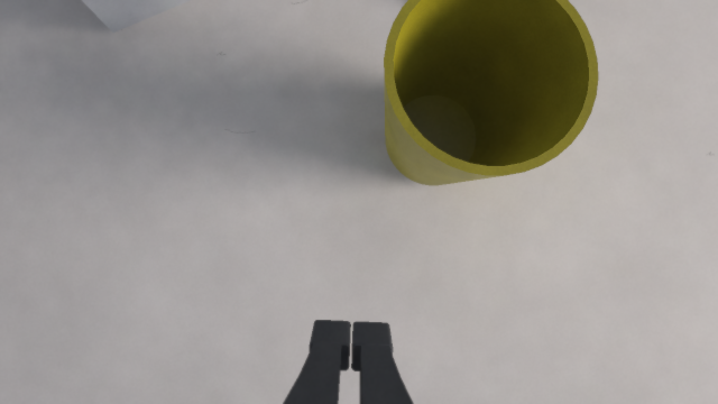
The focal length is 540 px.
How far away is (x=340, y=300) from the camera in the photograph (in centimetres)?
25.7

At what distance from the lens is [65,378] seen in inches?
9.72

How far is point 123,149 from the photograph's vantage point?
259 mm

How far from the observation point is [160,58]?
0.867 feet

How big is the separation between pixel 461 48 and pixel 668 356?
180mm

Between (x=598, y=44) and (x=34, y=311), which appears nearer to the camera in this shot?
(x=34, y=311)

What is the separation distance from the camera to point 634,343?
26.1 cm

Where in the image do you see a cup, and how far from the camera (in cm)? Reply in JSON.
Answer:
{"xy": [485, 86], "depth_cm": 23.7}

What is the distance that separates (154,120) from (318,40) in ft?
0.29

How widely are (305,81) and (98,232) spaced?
12.3 centimetres

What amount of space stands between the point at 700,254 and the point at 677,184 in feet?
0.12

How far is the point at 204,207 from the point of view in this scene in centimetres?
25.8

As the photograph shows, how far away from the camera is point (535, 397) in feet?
0.84

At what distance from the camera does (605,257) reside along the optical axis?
0.27 metres

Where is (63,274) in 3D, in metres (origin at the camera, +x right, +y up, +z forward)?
(-0.138, -0.034, 0.252)

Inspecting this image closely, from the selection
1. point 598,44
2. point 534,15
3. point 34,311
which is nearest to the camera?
point 534,15

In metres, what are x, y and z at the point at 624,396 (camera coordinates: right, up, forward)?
(0.128, -0.094, 0.259)

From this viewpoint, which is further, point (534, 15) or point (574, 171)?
point (574, 171)
